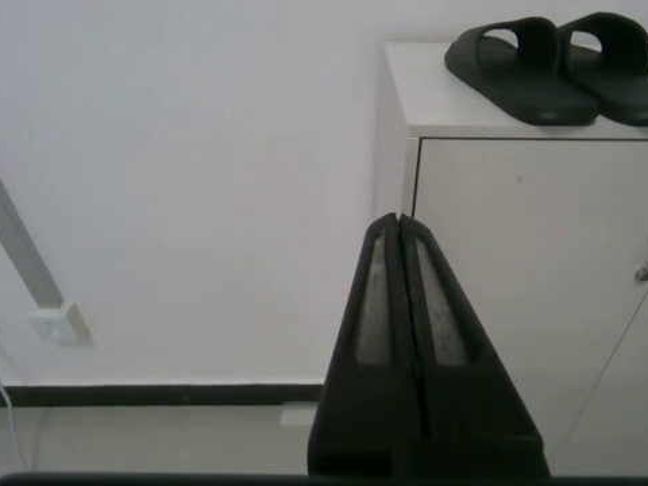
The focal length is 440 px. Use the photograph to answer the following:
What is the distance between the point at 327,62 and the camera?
0.546m

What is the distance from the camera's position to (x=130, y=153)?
62.1 centimetres

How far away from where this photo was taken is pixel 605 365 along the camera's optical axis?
18.07 inches

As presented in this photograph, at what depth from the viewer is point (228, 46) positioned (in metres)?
0.540

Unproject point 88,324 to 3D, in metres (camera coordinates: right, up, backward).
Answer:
(-0.422, -0.147, -0.818)

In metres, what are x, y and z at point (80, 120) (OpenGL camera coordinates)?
(-0.317, 0.159, -0.597)

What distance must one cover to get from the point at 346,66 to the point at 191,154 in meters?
0.243

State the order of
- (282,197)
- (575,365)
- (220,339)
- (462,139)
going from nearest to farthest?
(462,139)
(575,365)
(282,197)
(220,339)

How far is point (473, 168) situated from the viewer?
0.314 meters

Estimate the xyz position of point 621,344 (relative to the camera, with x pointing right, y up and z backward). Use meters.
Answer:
(0.317, -0.109, -0.439)

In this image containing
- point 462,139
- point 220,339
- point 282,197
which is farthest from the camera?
point 220,339

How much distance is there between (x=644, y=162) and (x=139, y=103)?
1.845 ft

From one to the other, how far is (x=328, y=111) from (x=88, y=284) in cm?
50.0

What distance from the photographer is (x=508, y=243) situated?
35.6cm

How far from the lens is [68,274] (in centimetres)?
74.9

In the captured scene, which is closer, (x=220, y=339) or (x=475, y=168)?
(x=475, y=168)

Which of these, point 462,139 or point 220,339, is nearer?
point 462,139

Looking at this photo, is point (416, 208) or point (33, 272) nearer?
point (416, 208)

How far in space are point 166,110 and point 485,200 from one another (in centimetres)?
43.7

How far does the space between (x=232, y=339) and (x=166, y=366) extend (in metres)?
0.159

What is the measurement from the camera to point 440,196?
12.88 inches

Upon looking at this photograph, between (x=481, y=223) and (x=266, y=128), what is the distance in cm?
35.1

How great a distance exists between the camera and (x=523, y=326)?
41.9cm
